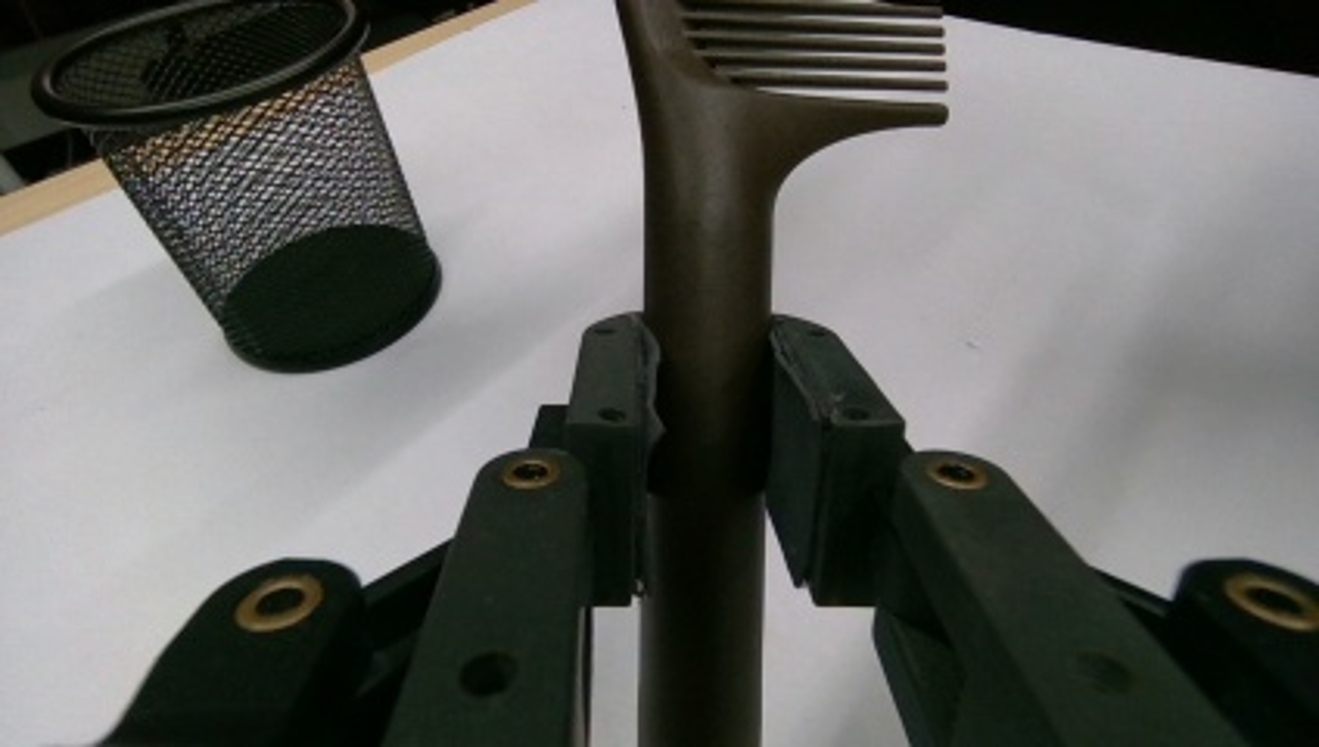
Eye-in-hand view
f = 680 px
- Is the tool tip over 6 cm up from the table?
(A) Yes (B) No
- A
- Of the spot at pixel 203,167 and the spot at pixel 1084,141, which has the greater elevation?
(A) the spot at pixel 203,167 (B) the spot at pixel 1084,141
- A
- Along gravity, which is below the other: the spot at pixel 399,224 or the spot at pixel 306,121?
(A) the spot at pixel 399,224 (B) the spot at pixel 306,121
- A
